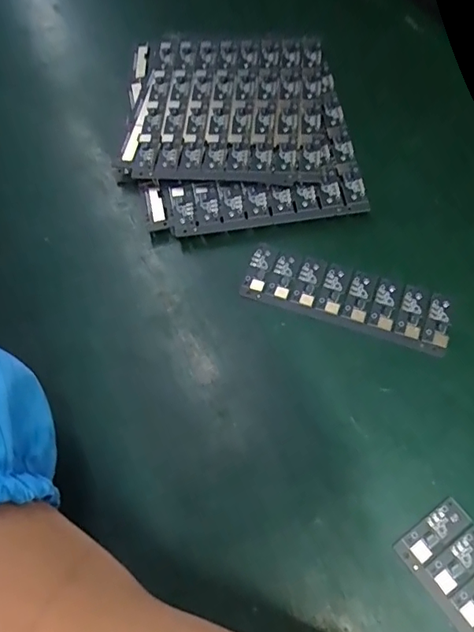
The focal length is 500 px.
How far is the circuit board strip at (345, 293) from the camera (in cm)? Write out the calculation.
Edges: (247, 266), (450, 329)
Actual span ≈ 9.9 cm
Span in the image = √((450 − 247)² + (329 − 266)²) = 213 px
Distance = focal length × actual span ÷ span in the image = 500 × 9.9 ÷ 213 = 23.2 cm
